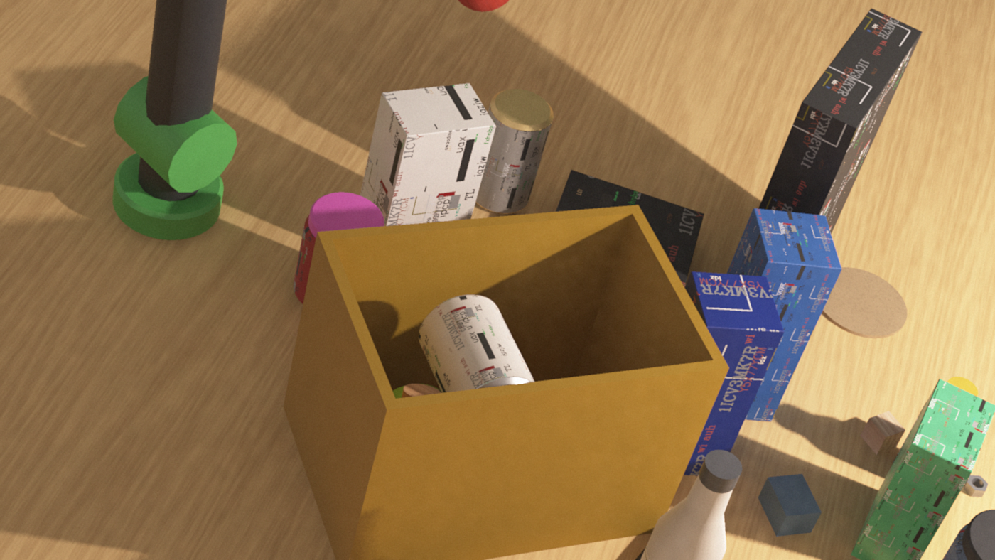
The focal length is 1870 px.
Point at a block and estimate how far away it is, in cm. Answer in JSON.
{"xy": [789, 504], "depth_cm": 170.9}
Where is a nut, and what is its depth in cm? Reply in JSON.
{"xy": [978, 483], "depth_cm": 181.8}
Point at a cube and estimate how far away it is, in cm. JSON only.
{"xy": [883, 433], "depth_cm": 180.8}
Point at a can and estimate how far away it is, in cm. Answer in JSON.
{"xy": [514, 150], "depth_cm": 189.8}
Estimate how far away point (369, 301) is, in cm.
162.8
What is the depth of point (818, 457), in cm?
180.4
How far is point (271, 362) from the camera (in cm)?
174.3
